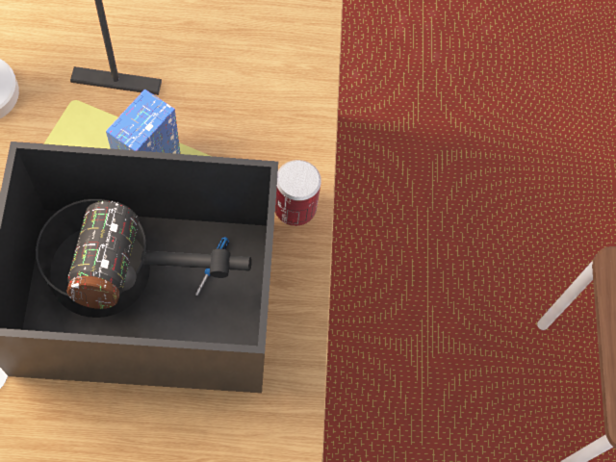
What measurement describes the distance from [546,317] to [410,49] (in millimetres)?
892

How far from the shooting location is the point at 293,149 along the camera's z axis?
169.3 centimetres

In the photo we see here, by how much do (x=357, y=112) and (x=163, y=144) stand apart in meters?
1.21

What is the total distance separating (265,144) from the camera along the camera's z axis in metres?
1.69

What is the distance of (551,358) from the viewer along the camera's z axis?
2.42 metres

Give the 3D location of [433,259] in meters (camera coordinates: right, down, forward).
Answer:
(0.331, 0.075, 2.513)

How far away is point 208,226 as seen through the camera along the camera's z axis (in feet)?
5.31

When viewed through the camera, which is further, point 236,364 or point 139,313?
point 139,313

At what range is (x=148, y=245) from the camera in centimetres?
159.7

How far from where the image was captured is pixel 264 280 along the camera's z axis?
135.4cm

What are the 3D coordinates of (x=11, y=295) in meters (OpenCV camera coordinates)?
(-0.450, 0.097, 1.443)

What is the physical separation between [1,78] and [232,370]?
0.70m

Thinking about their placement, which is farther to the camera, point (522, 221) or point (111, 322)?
point (522, 221)

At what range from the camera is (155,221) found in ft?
5.30

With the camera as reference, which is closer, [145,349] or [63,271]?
[145,349]

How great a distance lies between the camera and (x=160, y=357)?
1355 mm

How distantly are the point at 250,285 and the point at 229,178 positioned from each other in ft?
0.67
